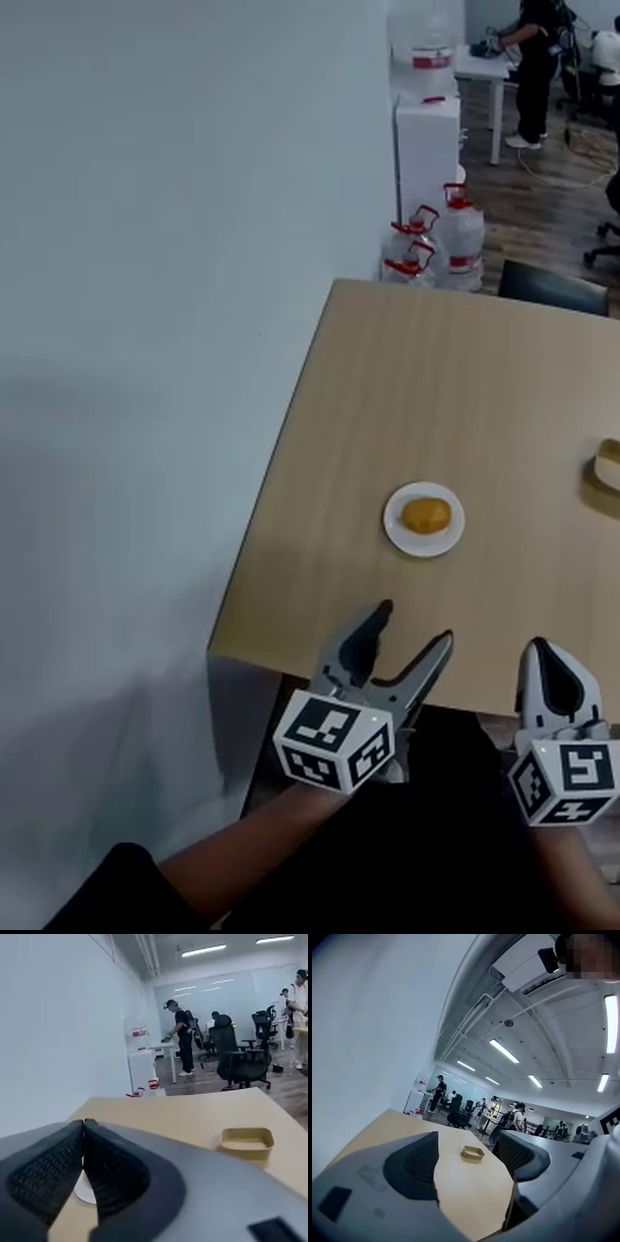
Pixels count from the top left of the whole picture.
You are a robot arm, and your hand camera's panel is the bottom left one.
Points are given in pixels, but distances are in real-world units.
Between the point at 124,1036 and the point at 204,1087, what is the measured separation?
1.706 m

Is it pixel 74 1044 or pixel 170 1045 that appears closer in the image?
pixel 74 1044

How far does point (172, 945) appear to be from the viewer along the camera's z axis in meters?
4.014

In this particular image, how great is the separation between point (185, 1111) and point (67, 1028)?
749mm

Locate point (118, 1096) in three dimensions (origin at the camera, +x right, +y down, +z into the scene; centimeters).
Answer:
(-33.3, 9.1, 172.9)

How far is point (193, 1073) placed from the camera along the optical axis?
12.713 ft

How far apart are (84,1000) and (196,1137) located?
1.051 metres

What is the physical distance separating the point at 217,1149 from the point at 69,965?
1208 mm

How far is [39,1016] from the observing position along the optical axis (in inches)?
23.91

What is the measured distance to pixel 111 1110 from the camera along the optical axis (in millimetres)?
946

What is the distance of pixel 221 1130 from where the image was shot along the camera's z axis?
713 mm

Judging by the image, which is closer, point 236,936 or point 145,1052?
point 145,1052

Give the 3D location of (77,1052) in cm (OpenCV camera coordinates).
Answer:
(-44.4, -19.5, 95.0)

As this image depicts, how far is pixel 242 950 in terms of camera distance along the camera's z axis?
409.9 centimetres

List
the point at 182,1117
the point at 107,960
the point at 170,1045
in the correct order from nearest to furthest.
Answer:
the point at 182,1117 < the point at 107,960 < the point at 170,1045

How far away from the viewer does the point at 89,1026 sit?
3.695ft

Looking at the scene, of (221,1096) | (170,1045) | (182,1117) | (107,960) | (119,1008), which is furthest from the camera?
(170,1045)

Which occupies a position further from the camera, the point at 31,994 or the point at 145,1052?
the point at 145,1052

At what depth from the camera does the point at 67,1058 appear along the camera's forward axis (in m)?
0.856

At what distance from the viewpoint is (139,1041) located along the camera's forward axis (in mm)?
2086

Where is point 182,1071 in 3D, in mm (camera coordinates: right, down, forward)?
(623, -353, 4045)

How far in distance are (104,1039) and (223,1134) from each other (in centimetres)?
115.2

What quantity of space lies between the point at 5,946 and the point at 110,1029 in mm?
1234
